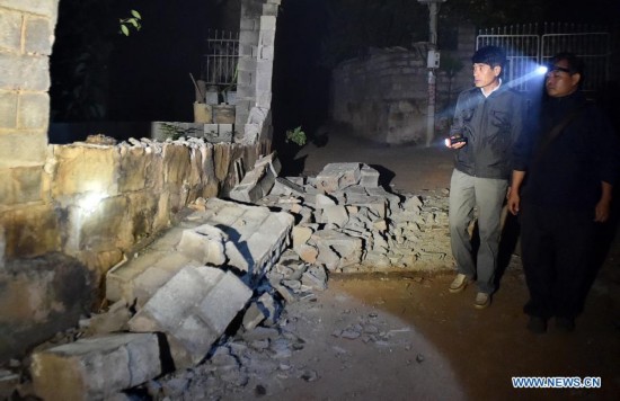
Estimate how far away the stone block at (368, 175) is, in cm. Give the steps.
Endpoints: (366, 164), (366, 187)
Real span ≈ 31.8 cm
Apparent span = 187 − 164 = 23 px
Focal length ≈ 470 px
Distance = focal length × real span ÷ apparent span = 470 × 31.8 ÷ 23 = 649.8 cm
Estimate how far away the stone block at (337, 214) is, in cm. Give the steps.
Endpoints: (322, 216), (348, 216)
Real span ≈ 29.5 cm
Apparent span = 348 − 322 = 26 px
Distance = focal length × real span ÷ apparent span = 470 × 29.5 ÷ 26 = 533.3 cm
